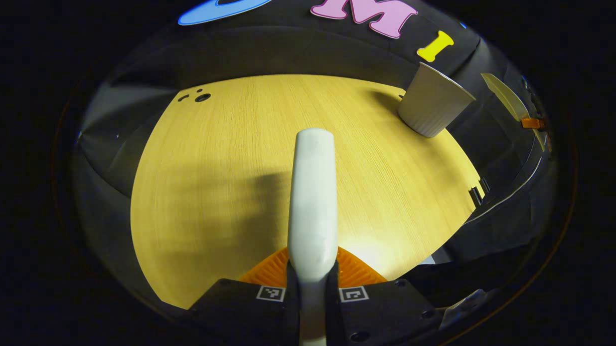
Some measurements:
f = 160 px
Give me the depth of the garbage bin at (x=434, y=101). In meters, please.
0.295
Seen from the camera, which is farther off, the white broom at (x=313, y=192) or the wooden table at (x=215, y=167)?
wooden table
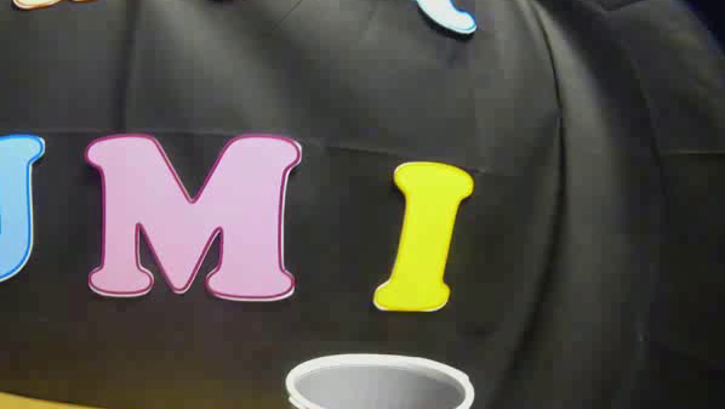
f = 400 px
Give me the depth of pixel (x=346, y=351). In meters, please.
0.647
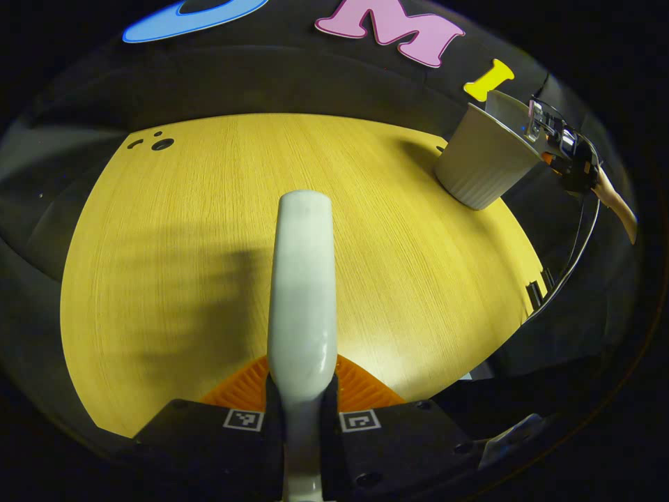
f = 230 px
Give me the depth of the broom at (x=302, y=292). In meters, please.
0.110
